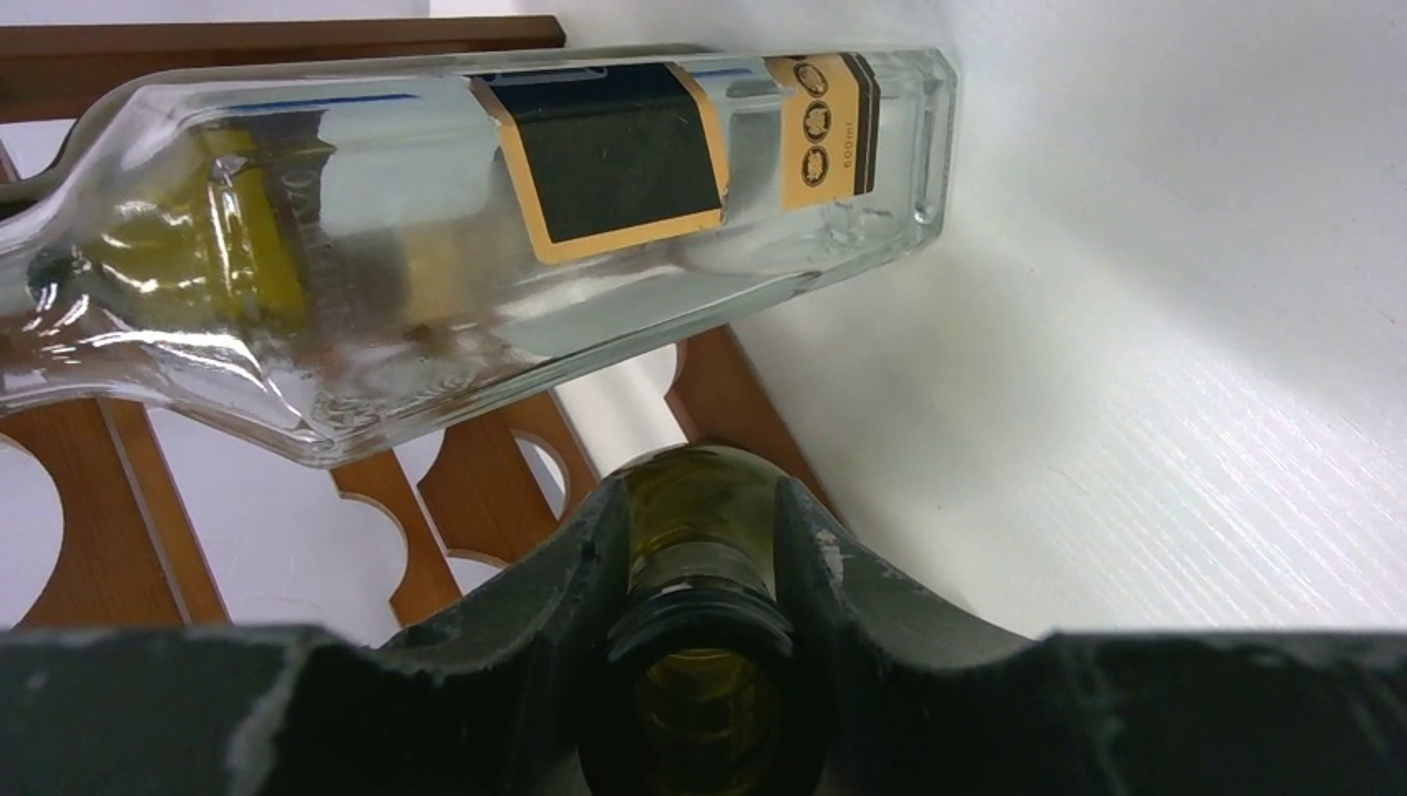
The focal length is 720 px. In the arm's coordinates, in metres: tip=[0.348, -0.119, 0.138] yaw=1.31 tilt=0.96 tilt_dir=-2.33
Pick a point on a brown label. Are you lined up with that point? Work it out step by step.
Brown label: at (833, 100)
Spot straight below the gripper: (1029, 340)
Error right in the image ~ -0.032 m
Error up in the image ~ 0.069 m
Image right, in the arm's axes = (cos(yaw), sin(yaw)) = (cos(1.31), sin(1.31)) = (0.258, 0.966)
Image up, in the arm's axes = (-sin(yaw), cos(yaw)) = (-0.966, 0.258)
Move = error right * image right + error up * image up = -0.032 * (0.258, 0.966) + 0.069 * (-0.966, 0.258) = (-0.075, -0.013) m
Goal = tip + move = (0.348, -0.119) + (-0.075, -0.013) = (0.273, -0.132) m
Length of the move = sqrt((-0.075)**2 + (-0.013)**2) = 0.076 m
Lined up (within 0.02 m)? 0.076 >= 0.02, so no
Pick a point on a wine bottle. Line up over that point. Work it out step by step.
Wine bottle: at (344, 249)
Spot straight below the gripper: (1029, 340)
Error right in the image ~ -0.027 m
Error up in the image ~ 0.054 m
Image right, in the arm's axes = (cos(yaw), sin(yaw)) = (cos(1.31), sin(1.31)) = (0.258, 0.966)
Image up, in the arm's axes = (-sin(yaw), cos(yaw)) = (-0.966, 0.258)
Move = error right * image right + error up * image up = -0.027 * (0.258, 0.966) + 0.054 * (-0.966, 0.258) = (-0.059, -0.012) m
Goal = tip + move = (0.348, -0.119) + (-0.059, -0.012) = (0.289, -0.131) m
Length of the move = sqrt((-0.059)**2 + (-0.012)**2) = 0.060 m
Lined up before moving (within 0.02 m)? 0.060 >= 0.02, so no
